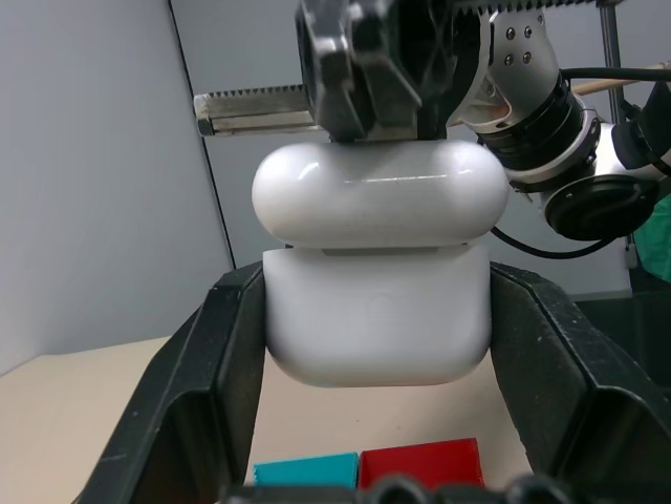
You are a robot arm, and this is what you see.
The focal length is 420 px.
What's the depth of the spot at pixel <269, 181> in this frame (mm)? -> about 76 mm
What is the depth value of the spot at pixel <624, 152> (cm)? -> about 26.4 cm
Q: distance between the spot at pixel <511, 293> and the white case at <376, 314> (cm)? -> about 2.8 cm
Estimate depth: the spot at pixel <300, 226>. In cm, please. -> about 7.7 cm
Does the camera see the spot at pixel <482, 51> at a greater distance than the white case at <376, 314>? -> yep
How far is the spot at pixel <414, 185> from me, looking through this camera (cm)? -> about 7.5 cm
